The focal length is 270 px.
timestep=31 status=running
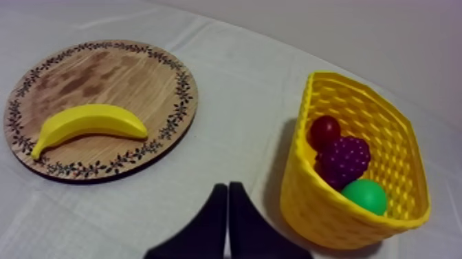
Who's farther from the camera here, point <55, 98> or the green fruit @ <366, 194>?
Point <55, 98>.
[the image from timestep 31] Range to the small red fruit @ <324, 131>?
Around 35.9 centimetres.
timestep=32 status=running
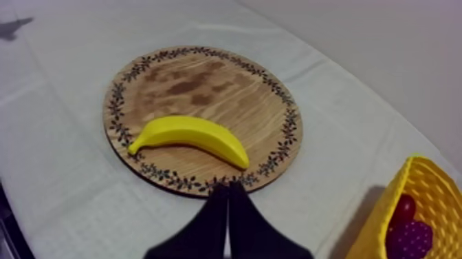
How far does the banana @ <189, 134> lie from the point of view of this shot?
Around 32.8 centimetres.
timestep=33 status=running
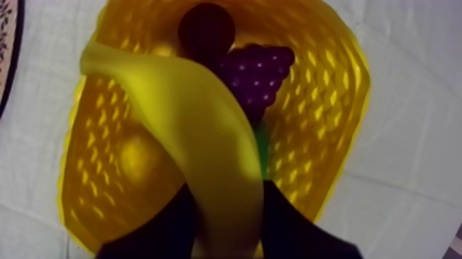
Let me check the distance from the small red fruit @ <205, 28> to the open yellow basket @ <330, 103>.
Around 11.1 centimetres.
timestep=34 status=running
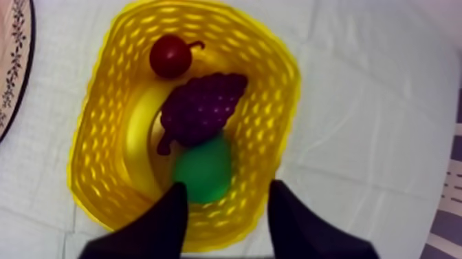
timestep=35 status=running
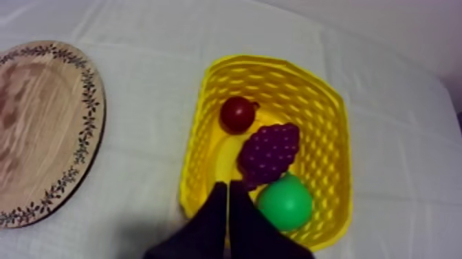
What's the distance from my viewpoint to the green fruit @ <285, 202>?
Around 28.4 centimetres.
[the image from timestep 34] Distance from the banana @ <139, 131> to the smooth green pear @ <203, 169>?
Around 8.2 centimetres.
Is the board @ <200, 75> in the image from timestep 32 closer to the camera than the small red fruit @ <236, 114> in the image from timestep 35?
Nope.
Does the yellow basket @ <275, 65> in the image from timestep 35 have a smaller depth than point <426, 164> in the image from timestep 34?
Yep.
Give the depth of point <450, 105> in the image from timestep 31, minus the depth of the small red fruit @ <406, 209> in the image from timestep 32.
24.6 centimetres.
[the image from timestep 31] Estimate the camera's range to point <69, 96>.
Around 33.8 centimetres.
